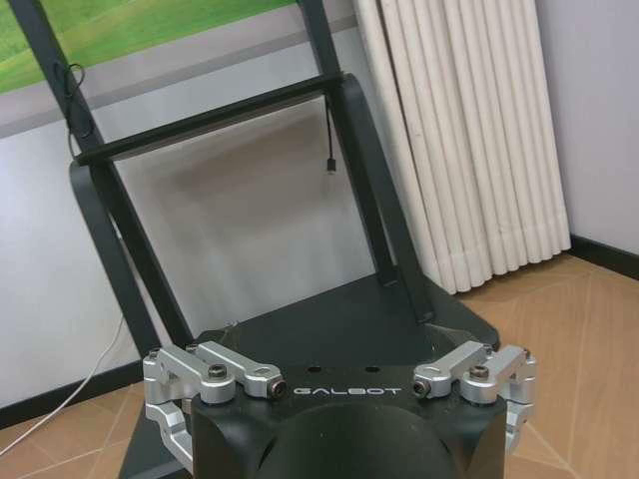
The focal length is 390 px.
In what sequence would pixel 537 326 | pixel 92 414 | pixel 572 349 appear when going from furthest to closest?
pixel 92 414 > pixel 537 326 > pixel 572 349

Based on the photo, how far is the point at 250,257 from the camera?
3.413 ft

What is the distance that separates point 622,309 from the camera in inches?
30.92

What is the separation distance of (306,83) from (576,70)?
605 mm

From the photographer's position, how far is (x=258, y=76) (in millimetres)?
923

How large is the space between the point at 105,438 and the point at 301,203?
72.6 centimetres

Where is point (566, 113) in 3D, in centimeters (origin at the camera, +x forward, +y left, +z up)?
(88.9, -57.7, 30.0)

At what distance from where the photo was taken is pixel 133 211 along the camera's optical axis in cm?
84.9

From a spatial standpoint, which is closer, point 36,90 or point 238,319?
point 36,90

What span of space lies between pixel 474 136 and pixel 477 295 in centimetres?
39.2

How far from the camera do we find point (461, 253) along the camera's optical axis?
3.114 feet

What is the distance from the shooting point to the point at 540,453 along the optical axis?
0.562 metres

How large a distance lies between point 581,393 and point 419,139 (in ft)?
1.879

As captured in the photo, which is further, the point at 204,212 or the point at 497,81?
the point at 204,212

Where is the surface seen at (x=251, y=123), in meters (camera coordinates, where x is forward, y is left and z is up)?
(0.949, 0.157, 0.294)

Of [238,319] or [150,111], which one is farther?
[238,319]

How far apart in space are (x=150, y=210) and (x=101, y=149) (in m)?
0.348

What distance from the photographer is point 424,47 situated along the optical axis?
0.823m

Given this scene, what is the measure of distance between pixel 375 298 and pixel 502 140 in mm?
474

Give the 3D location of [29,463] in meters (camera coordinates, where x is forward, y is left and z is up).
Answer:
(0.891, 0.656, -0.505)

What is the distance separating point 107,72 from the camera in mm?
873

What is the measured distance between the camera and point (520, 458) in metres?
0.562

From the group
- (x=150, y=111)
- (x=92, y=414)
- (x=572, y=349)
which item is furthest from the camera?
(x=92, y=414)
